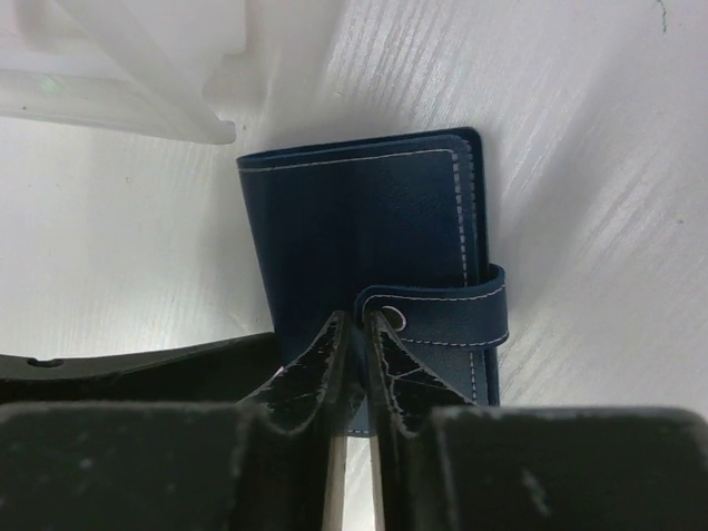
> Is it more than 30 cm from the camera to the spot at pixel column 428, row 273? Write 1 for yes and 0 for no.
0
> Tell me the distance between the camera and the spot at pixel column 660, row 281.
13.4 cm
> For the spot at pixel column 112, row 45 and the spot at pixel column 130, row 279, which is farther from the camera?
The spot at pixel column 130, row 279
> Depth of the spot at pixel column 611, row 251 from the viewer?
13.6 cm
> Give an estimate of the distance between the spot at pixel column 112, row 45 and the spot at pixel column 611, row 251.
18.0 cm
> how far away is the spot at pixel column 149, row 141 from the camera in this shot
18.1 cm
> From where this photo was taken, how far away is the spot at pixel column 315, row 114?
15.4 cm
> Measure the straight-line distance from the spot at pixel column 428, row 273 to the spot at pixel column 149, row 141.
11.5 cm
